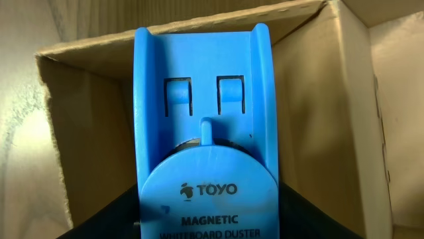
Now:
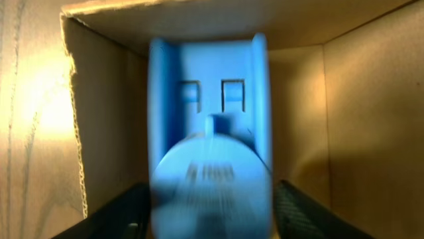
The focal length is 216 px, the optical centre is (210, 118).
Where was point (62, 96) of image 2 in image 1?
[34, 116]
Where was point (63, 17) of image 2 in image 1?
[36, 56]
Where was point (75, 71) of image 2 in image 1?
[49, 96]
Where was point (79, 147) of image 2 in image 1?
[58, 155]
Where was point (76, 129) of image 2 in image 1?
[54, 141]
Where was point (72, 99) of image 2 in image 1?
[49, 118]
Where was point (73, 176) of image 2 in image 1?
[51, 189]
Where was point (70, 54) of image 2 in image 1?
[45, 84]
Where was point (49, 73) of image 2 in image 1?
[19, 95]
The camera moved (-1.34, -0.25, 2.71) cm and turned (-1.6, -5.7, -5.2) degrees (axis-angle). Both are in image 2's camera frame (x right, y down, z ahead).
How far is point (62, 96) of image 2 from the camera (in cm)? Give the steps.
Same point in image 1: (34, 116)
Lens distortion: small
Without the rotation = (34, 116) rotated by (1.6, 5.7, 5.2) degrees = (68, 96)
Disparity in x = 68 - 62 = 6 px, too small to triangulate
Estimated depth ≈ 17.5 cm
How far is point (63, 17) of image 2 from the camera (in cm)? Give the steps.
Same point in image 1: (36, 56)
Lens distortion: small
Without the rotation = (36, 56) rotated by (1.6, 5.7, 5.2) degrees = (74, 40)
Disparity in y = 40 - 17 = 23 px
Pixels from centre = 40 - 118 = -78 px
Depth = (focal length · move down - pixels from centre · move ahead) / disparity = (216 · (-0.25) - (-78) · 2.71) / 23 = (-54 - (-211.38)) / 23 = 157.38 / 23 = 6.8 cm
